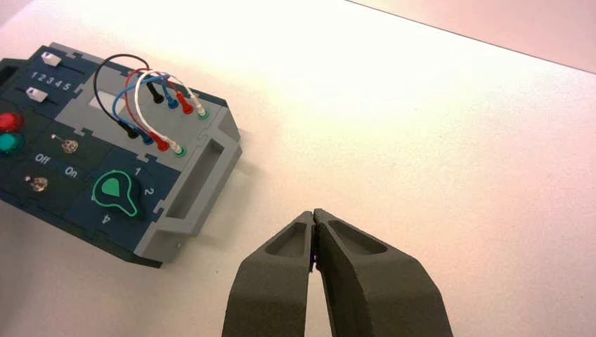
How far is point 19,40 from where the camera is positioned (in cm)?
57.2

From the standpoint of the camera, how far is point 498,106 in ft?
1.506

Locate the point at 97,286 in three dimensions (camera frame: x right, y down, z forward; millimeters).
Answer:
(-254, 153, 377)

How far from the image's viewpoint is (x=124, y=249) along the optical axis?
12.18 inches

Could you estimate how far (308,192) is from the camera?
416 mm

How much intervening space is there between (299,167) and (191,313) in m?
0.232

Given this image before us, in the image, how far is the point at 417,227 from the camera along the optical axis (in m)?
0.388

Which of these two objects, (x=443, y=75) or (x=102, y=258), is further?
(x=443, y=75)

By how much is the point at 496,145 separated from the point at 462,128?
5.2cm

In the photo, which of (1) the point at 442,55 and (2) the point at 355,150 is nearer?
(2) the point at 355,150

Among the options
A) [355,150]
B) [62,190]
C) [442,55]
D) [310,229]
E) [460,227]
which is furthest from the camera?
[442,55]

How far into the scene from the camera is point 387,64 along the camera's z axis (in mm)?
504

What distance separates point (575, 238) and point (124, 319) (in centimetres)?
56.8

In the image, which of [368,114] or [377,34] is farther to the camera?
[377,34]

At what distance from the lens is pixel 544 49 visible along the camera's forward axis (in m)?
0.500

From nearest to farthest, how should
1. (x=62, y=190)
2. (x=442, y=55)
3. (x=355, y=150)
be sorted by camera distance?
(x=62, y=190) < (x=355, y=150) < (x=442, y=55)

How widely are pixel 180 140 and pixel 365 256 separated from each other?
0.321 meters

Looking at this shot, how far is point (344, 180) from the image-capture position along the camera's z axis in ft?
1.382

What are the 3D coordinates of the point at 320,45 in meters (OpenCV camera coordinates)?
(0.043, -0.214, 0.528)

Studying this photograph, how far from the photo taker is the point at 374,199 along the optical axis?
0.407 metres

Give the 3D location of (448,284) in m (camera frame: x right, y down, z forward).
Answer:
(0.183, 0.143, 0.358)

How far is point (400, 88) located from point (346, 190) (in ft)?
0.659

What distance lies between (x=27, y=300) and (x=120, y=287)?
0.383 feet
